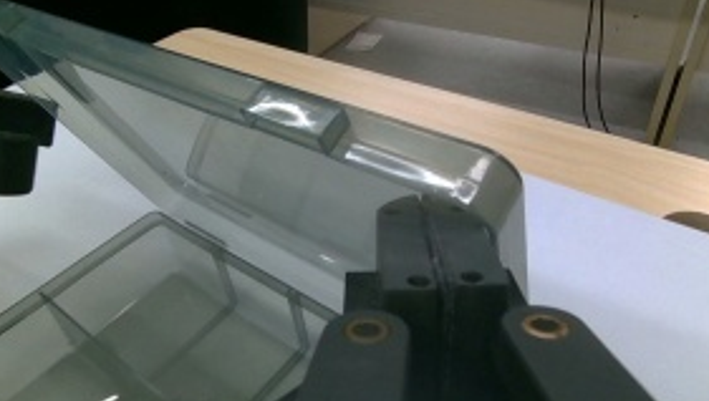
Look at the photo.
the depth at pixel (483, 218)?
About 9.6 centimetres.
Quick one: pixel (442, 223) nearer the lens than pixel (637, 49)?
Yep.
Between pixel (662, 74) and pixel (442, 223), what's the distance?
About 152.9 centimetres.
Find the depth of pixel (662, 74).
About 137.6 centimetres.
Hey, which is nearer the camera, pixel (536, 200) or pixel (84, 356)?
Pixel (84, 356).
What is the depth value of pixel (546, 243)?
About 29.5 centimetres.
